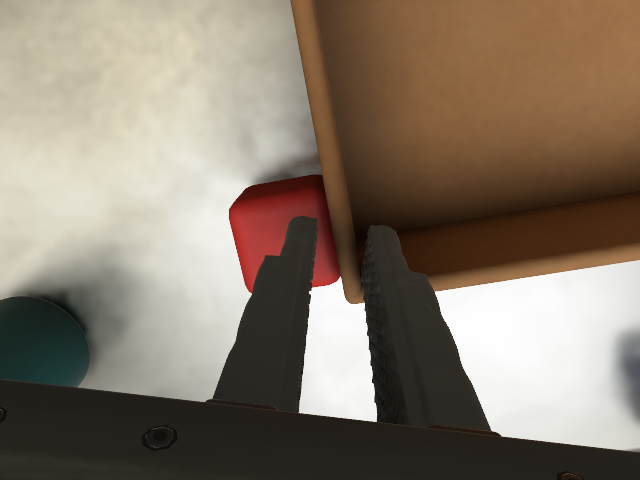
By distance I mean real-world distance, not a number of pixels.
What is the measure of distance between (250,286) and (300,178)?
0.063 metres

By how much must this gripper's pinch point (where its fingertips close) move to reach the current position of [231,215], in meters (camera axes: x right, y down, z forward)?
(-0.050, -0.015, 0.025)

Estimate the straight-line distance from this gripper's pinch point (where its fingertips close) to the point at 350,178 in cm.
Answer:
6.9

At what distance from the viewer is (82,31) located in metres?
0.255

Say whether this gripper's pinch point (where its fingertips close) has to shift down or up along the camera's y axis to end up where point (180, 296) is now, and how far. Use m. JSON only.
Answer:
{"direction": "down", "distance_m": 0.031}

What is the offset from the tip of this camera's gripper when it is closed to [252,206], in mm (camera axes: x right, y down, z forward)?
(-40, -19, 22)

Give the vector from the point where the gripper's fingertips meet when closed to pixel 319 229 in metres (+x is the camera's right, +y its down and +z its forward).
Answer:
(-0.009, -0.008, 0.023)

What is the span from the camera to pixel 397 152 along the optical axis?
0.856ft

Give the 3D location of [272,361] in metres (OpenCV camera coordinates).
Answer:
(-0.010, 0.026, 0.106)

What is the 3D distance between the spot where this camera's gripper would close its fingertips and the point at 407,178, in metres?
0.077

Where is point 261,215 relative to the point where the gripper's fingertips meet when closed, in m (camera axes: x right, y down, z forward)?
(-0.035, -0.015, 0.022)

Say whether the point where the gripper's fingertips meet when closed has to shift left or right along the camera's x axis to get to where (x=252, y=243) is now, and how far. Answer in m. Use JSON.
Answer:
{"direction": "left", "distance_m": 0.040}

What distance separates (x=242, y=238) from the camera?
234 millimetres

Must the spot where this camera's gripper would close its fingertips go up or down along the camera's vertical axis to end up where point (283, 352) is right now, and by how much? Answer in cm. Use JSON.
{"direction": "down", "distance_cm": 2.2}

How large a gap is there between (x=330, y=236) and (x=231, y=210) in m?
0.048

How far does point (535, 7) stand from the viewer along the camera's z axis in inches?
9.40

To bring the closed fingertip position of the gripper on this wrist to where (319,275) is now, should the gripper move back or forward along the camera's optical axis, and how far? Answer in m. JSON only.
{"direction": "forward", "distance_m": 0.030}

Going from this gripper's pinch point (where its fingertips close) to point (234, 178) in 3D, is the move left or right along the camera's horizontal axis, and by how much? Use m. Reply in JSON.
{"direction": "left", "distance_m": 0.056}

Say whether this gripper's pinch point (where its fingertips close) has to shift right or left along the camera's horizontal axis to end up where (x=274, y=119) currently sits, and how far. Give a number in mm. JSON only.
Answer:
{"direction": "left", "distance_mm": 33}

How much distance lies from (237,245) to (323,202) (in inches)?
1.83
